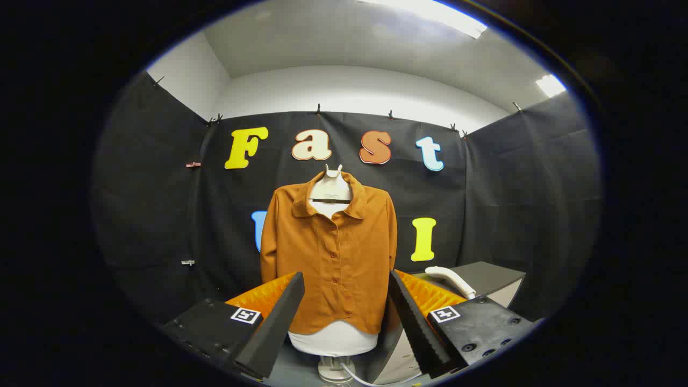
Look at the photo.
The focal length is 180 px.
Q1. What's the distance between the spot at pixel (431, 203) and the spot at pixel (274, 195), in centimetres? A rough figure will do.
A1. 92 cm.

Q2. Tell me how far into the scene the rust-orange buttoned shirt sits, measured from the camera. Use centimetres. A rough figure will do.
A2. 50 cm.

Q3. how far apart the spot at pixel (296, 96) and the white garment steamer @ (450, 279)
Use centimetres. A rough figure will do.
A3. 166 cm.

Q4. I'm trying to figure out if the spot at pixel (284, 87) or the spot at pixel (336, 140) is closer to the camera. Which?
A4. The spot at pixel (336, 140).

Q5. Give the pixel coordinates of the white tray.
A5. I don't see a white tray.

Q6. For the white mannequin form and the spot at pixel (279, 162), whose distance to the camera is larger?
A6. The spot at pixel (279, 162).

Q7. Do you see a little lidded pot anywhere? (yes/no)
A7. No.

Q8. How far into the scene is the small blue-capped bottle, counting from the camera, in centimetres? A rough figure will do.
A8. There isn't a small blue-capped bottle in this view.

